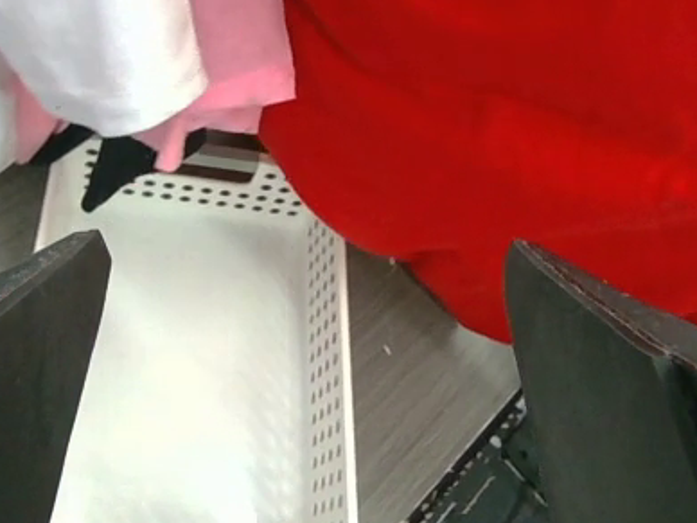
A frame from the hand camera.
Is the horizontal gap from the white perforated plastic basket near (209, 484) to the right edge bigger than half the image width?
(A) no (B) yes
(B)
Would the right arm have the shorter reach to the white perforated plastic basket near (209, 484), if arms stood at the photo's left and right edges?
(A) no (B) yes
(A)
